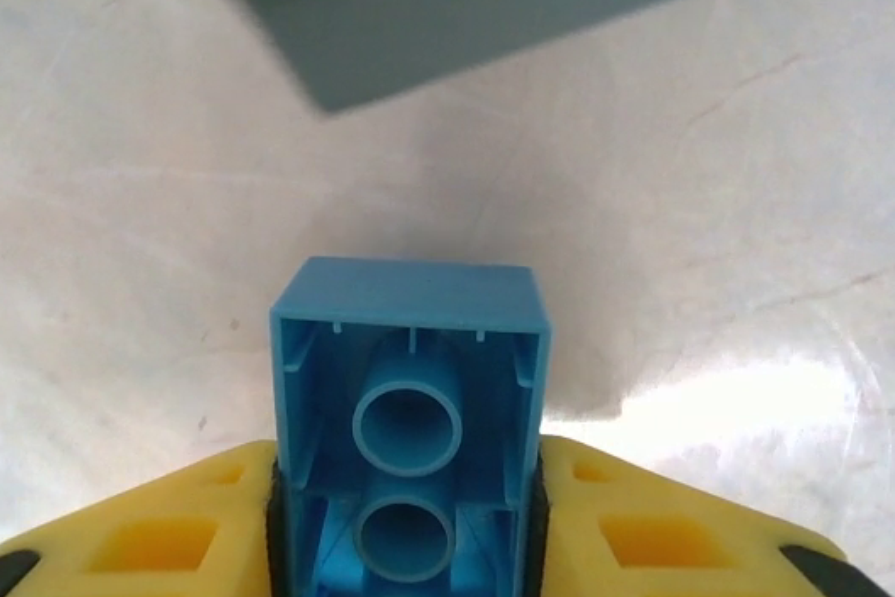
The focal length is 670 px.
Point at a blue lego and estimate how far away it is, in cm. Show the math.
Pixel: (412, 362)
Edges: (278, 445), (538, 445)
Span in the image = 538 - 278 = 260 px
Actual span ≈ 3.1 cm
Depth = focal length × actual span / span in the image = 670 × 3.1 / 260 = 8.0 cm
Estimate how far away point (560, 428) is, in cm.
10.9
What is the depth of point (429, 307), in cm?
7.6
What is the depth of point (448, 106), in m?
0.099
